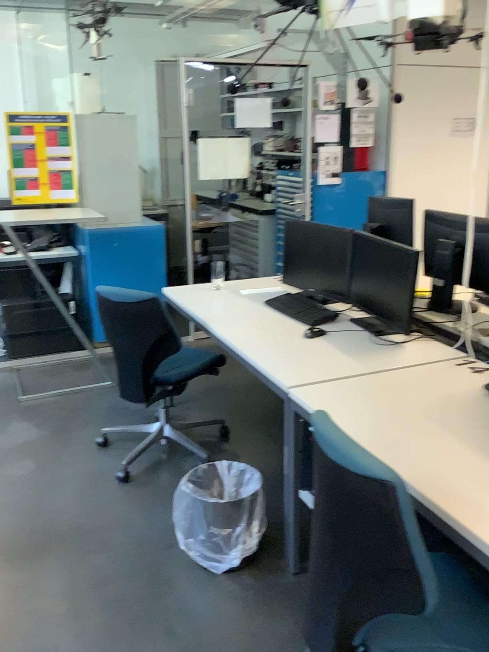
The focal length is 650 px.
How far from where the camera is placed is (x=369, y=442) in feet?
6.15

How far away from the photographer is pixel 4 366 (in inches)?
177

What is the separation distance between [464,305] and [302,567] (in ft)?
4.41

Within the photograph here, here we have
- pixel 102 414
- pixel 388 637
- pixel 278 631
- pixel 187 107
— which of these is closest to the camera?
pixel 388 637

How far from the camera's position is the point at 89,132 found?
4457 millimetres

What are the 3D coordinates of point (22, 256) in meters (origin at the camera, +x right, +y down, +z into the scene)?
(-1.54, -0.48, 4.49)

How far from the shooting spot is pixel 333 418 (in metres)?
2.03

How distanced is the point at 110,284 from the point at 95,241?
13.0 inches

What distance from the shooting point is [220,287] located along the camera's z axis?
12.3ft

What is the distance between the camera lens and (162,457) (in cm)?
327

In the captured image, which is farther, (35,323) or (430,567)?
(35,323)

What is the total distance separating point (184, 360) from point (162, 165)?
2.16m

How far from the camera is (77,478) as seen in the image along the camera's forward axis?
3092mm

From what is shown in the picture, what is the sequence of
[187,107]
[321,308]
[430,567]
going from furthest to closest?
[187,107]
[321,308]
[430,567]

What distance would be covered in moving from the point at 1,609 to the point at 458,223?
98.5 inches

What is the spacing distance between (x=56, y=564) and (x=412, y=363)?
1.56 meters

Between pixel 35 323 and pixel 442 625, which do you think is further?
pixel 35 323

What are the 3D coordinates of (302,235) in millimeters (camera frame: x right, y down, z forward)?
(312, -483, 3437)

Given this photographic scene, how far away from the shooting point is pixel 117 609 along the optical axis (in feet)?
7.45

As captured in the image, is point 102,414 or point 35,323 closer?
point 102,414

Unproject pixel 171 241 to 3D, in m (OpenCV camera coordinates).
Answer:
(-0.54, -0.63, 4.85)

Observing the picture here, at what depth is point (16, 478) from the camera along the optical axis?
122 inches

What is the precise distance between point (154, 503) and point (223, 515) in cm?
57
